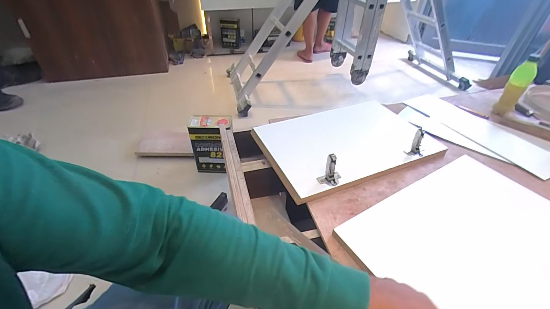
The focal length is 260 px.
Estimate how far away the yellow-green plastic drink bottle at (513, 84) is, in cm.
90.3
